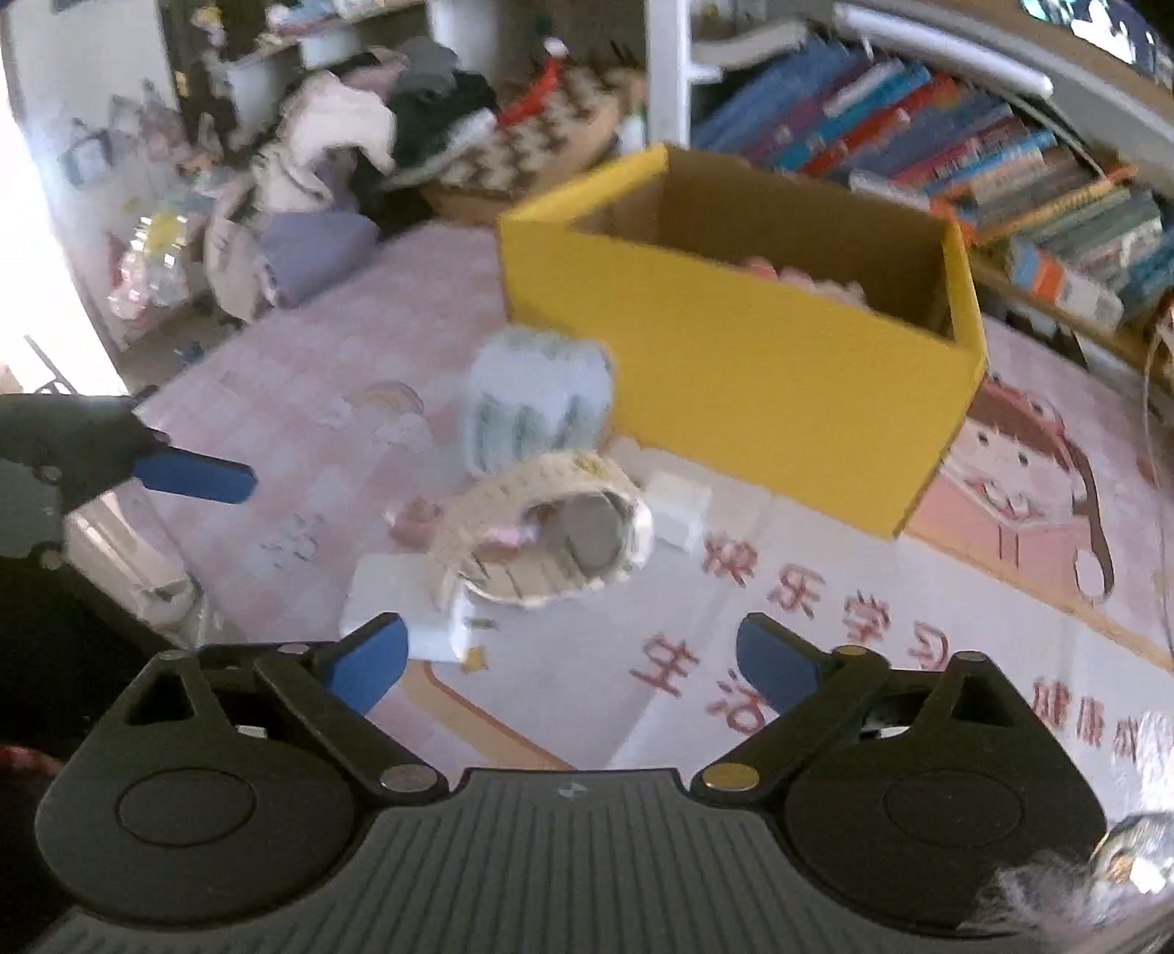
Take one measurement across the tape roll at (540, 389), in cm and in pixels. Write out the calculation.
True span ≈ 6.6 cm
Edges: (468, 397), (608, 416)
Span in the image = √((608 − 468)² + (416 − 397)²) = 141 px
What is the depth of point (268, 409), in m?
0.36
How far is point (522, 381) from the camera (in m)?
0.23
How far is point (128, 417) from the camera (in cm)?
16.3
